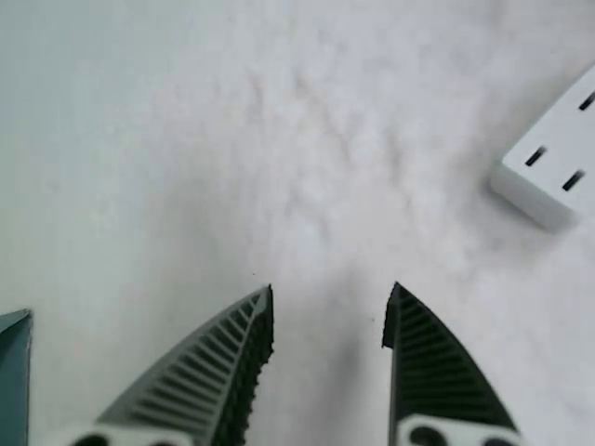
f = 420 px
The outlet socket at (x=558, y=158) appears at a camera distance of 12.4 centimetres.
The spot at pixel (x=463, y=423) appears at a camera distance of 7.7 centimetres.
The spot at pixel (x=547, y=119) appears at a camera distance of 12.9 centimetres.
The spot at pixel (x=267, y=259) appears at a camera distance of 16.7 centimetres.
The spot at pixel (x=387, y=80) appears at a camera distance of 16.7 centimetres.
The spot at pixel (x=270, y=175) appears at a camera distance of 17.6 centimetres.
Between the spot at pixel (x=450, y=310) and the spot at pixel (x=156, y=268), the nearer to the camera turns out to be the spot at pixel (x=450, y=310).
